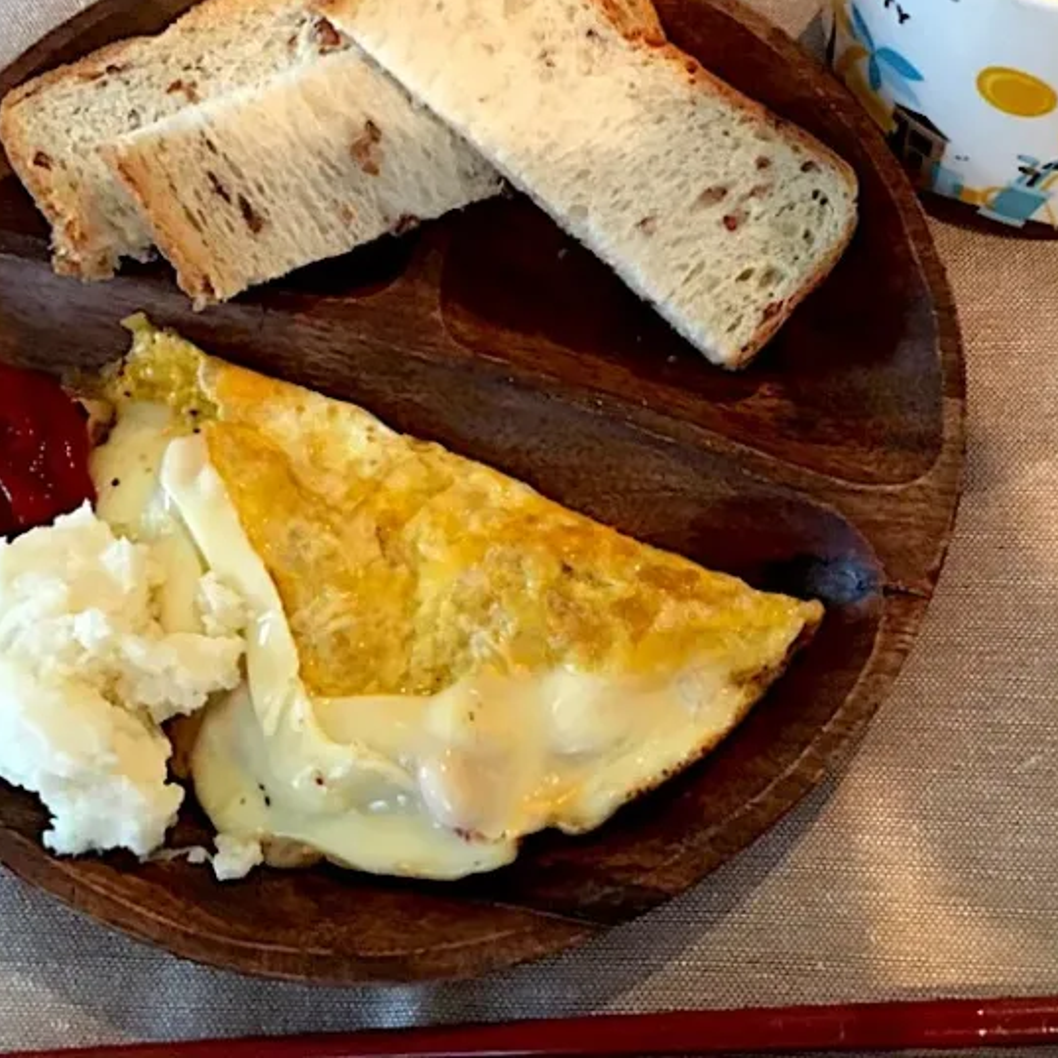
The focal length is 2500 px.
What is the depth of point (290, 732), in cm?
52.2
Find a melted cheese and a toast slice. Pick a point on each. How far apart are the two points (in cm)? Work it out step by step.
Melted cheese: at (384, 744), depth ≈ 52.3 cm
Toast slice: at (311, 162), depth ≈ 56.5 cm
Gap across the image ≈ 12.6 cm
Depth gap = 56.5 - 52.3 = 4.2 cm
Total distance = √(gap across the image² + depth gap²) = √(12.6² + 4.2²) = 13.3 cm
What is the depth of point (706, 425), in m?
0.557
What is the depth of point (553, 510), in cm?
55.7
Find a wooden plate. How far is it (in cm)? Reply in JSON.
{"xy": [472, 390], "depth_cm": 56.7}
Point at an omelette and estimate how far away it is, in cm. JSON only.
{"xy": [410, 630], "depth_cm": 54.1}
